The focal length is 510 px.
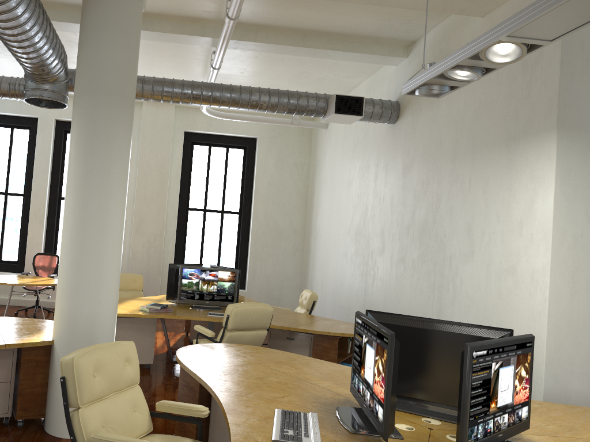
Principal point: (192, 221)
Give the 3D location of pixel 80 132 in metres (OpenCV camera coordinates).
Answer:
(-0.92, -0.72, 4.16)

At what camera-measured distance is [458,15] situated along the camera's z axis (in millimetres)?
5668

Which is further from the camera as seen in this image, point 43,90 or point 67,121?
point 67,121

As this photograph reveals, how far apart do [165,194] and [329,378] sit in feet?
23.9

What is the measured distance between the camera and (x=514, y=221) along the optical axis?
4.49m

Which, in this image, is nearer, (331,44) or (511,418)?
(511,418)

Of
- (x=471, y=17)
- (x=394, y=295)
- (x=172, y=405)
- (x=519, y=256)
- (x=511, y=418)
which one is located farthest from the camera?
(x=394, y=295)

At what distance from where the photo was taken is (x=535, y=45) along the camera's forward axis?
2909 millimetres

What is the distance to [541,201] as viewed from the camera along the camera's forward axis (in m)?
4.19

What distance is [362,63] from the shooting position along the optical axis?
7545 millimetres

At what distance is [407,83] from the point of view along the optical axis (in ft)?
12.6

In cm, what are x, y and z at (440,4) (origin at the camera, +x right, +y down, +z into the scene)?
(242, -212, 499)

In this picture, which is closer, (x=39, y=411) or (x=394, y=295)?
(x=39, y=411)

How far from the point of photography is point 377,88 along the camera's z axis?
25.3 ft

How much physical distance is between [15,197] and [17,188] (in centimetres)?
30

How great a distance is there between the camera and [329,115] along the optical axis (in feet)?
22.2

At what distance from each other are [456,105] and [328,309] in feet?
14.9

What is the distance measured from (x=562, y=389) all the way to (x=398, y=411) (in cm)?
199

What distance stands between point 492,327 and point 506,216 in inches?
84.1

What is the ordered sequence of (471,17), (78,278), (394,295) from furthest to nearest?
(394,295) > (471,17) > (78,278)

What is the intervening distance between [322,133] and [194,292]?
5092 mm

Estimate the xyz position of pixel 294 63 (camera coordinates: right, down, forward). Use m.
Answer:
(1.53, -2.40, 7.74)

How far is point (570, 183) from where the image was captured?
409 centimetres
